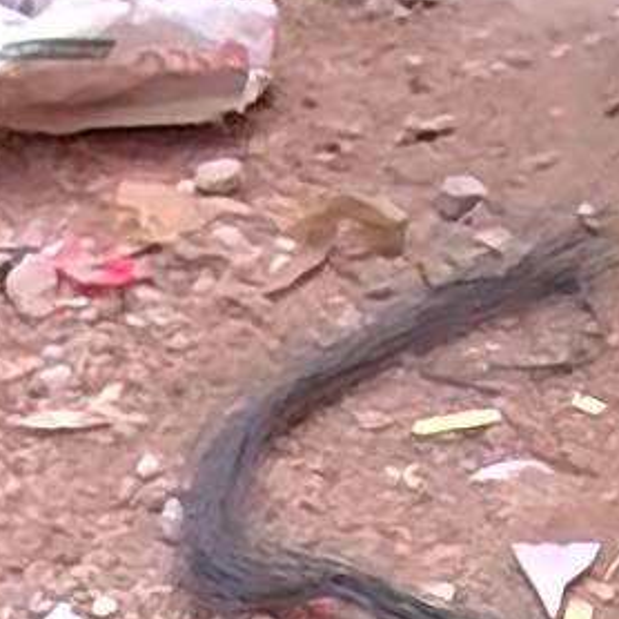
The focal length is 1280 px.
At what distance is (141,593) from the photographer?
719mm

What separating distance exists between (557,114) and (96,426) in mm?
573

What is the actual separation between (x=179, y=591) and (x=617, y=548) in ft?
0.831

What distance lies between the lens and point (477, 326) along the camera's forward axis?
91.5 cm

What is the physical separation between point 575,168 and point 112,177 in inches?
15.65

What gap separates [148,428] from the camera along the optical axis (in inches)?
32.93

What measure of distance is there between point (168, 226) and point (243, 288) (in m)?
0.124

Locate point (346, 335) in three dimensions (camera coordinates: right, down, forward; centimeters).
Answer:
(2.6, 1.9, 91.5)

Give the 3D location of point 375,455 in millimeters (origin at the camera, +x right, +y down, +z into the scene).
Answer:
(42, 93, 810)

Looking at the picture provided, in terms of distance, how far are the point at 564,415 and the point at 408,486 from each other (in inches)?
4.84

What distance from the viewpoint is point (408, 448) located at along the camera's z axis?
81.2cm

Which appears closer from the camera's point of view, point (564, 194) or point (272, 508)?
point (272, 508)

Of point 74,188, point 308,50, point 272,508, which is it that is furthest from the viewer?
point 308,50

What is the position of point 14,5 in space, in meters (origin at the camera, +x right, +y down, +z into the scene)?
(-0.290, -0.298, 1.279)

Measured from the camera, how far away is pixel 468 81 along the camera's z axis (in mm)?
1298

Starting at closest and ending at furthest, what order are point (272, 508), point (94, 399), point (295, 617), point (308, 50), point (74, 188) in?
1. point (295, 617)
2. point (272, 508)
3. point (94, 399)
4. point (74, 188)
5. point (308, 50)

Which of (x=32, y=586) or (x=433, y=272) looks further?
(x=433, y=272)

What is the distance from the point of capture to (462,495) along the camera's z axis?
0.779 m

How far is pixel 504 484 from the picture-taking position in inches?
30.67

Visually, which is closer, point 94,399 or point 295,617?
point 295,617

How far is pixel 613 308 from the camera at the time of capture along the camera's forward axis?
35.69 inches

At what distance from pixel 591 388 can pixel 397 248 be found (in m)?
0.212

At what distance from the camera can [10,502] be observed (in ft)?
2.585
